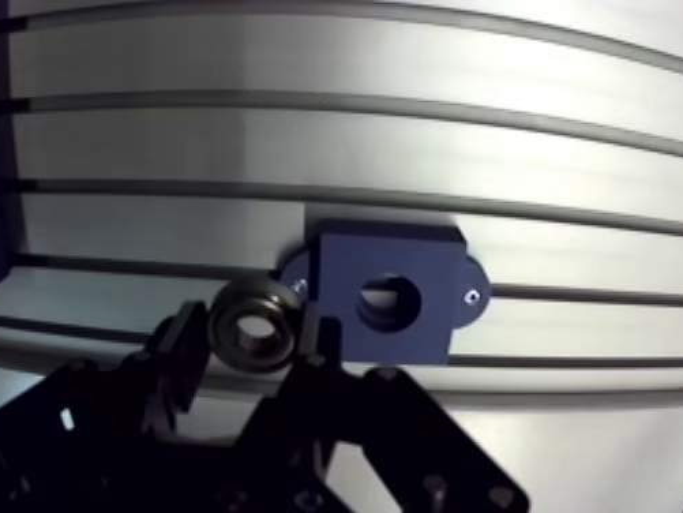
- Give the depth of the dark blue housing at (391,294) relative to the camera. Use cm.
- 29.4 centimetres
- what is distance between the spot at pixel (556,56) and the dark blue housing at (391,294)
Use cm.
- 16.1 centimetres
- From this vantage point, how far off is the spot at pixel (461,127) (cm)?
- 26.2 centimetres
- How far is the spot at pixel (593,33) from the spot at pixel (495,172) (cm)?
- 9.7 centimetres
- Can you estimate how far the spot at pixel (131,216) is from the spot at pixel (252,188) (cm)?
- 7.4 centimetres
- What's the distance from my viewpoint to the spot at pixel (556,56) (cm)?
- 24.6 centimetres
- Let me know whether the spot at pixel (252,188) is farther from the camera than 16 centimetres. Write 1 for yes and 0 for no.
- 1
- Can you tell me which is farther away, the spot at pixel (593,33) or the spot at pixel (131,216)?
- the spot at pixel (131,216)
